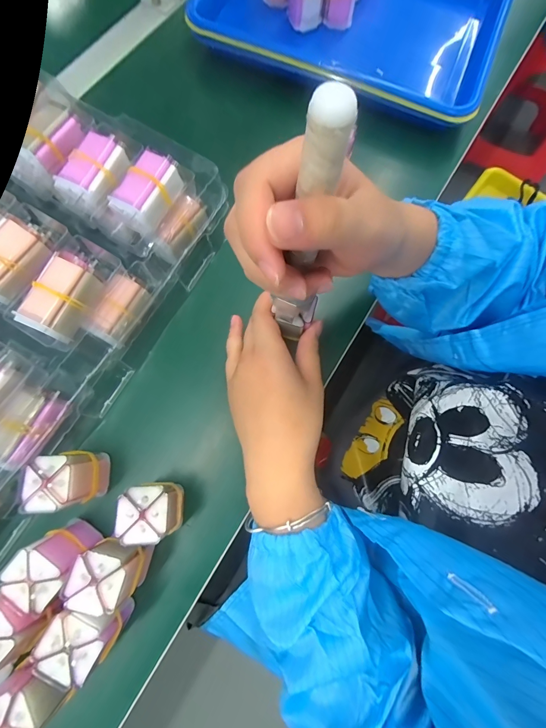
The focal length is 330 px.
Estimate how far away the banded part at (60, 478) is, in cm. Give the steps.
Edge pixels: (21, 488), (110, 474)
Physical size ≈ 6.6 cm
Apparent size = √((110 - 21)² + (488 - 474)²) = 90 px
Depth = focal length · physical size / apparent size = 330 · 6.6 / 90 = 24.2 cm
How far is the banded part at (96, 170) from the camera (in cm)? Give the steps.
Edge pixels: (114, 136), (62, 198)
Physical size ≈ 6.6 cm
Apparent size = √((114 - 62)² + (198 - 136)²) = 81 px
Depth = focal length · physical size / apparent size = 330 · 6.6 / 81 = 26.9 cm
